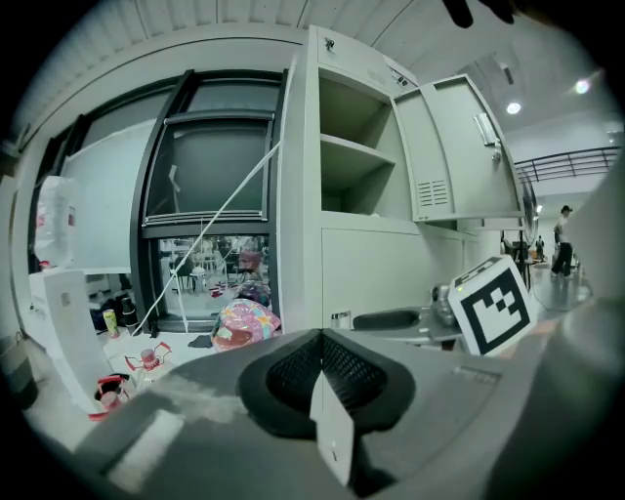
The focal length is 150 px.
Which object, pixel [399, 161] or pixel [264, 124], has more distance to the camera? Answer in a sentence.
Pixel [264, 124] lies farther out.
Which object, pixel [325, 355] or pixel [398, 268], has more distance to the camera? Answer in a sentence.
Pixel [398, 268] lies farther out.
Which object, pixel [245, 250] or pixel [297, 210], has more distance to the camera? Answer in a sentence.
Pixel [245, 250] lies farther out.
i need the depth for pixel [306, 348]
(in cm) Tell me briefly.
8.4 cm or so.
